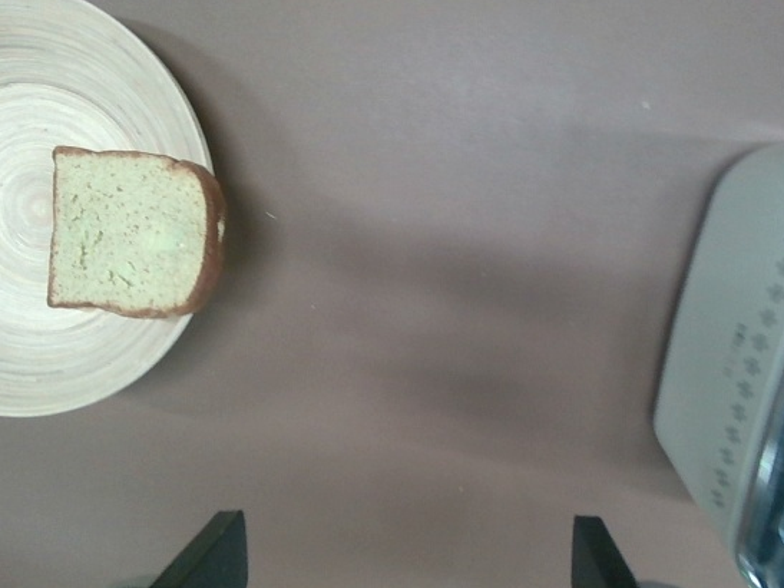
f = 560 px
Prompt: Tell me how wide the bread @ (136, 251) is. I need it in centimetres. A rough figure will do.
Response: 13

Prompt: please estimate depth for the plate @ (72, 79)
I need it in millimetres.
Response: 401

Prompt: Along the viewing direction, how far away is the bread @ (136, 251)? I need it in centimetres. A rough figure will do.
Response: 40

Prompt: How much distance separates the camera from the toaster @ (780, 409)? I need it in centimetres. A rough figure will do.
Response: 26

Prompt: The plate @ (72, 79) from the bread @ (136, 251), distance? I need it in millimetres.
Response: 135

